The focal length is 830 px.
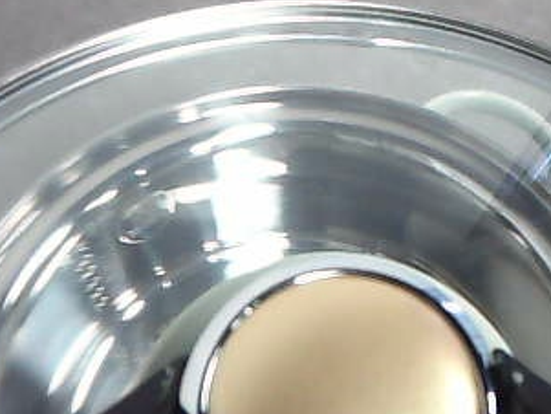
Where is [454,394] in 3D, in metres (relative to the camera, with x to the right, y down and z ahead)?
(0.023, 0.024, 0.106)

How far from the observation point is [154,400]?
11.3 centimetres

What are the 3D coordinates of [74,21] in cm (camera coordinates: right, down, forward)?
(-13.0, -12.1, 55.4)

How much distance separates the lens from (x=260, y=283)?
0.380 feet

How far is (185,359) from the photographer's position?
128 mm

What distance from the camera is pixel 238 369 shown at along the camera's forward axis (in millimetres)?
109

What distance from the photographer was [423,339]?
0.109 m

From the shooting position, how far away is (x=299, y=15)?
21.1 cm

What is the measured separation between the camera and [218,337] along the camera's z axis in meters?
0.113

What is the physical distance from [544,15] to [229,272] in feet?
1.369

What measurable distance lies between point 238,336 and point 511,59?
126mm

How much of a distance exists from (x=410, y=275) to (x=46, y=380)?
0.385 feet

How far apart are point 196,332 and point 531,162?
11.0cm

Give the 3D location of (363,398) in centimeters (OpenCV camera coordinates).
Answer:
(1.1, 2.5, 10.7)

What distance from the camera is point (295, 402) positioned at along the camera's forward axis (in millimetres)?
107

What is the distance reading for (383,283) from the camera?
0.114m
